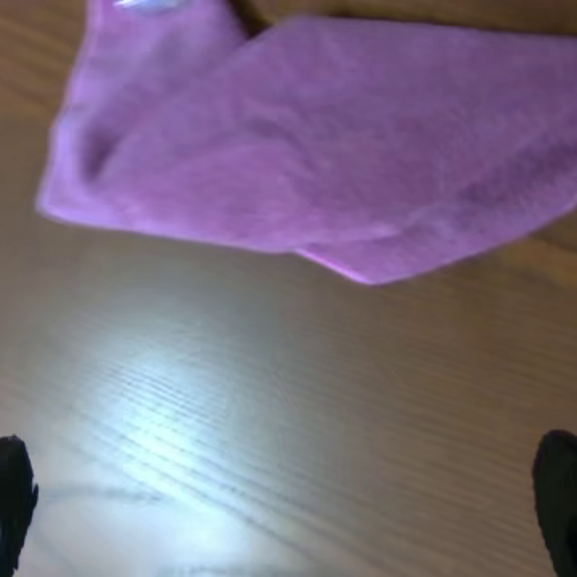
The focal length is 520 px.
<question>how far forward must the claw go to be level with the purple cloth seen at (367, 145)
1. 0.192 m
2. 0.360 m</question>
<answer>1</answer>
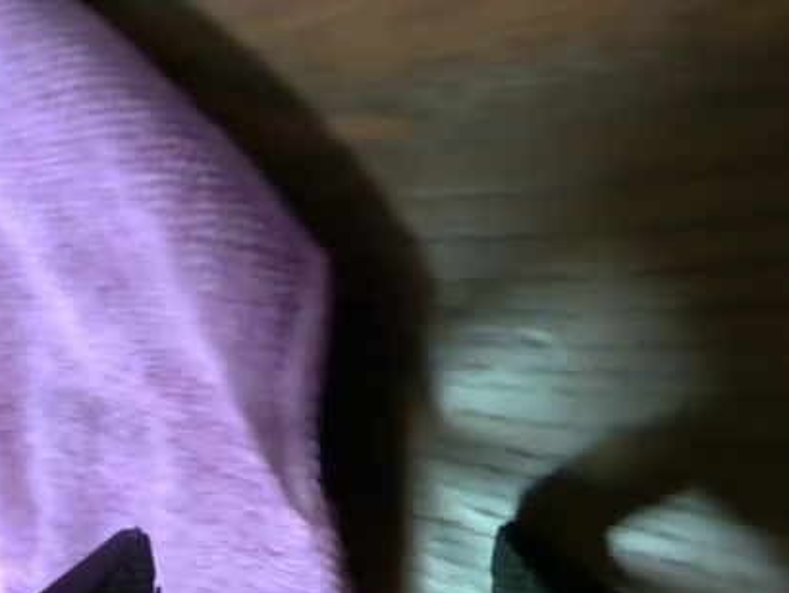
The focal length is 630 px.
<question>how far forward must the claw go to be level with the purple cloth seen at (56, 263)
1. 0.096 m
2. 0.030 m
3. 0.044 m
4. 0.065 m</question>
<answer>4</answer>
